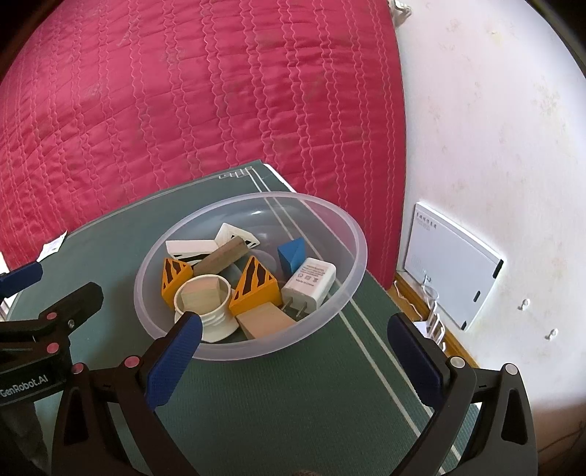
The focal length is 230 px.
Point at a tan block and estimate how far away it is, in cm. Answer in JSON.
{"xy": [266, 321], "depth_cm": 14.9}
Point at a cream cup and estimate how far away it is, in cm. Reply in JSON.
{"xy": [203, 300], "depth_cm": 16.0}
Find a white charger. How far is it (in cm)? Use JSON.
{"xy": [309, 283], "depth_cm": 17.4}
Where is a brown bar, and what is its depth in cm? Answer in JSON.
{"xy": [223, 257], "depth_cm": 21.2}
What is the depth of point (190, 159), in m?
0.503
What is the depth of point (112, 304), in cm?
20.2
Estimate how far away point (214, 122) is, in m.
0.475
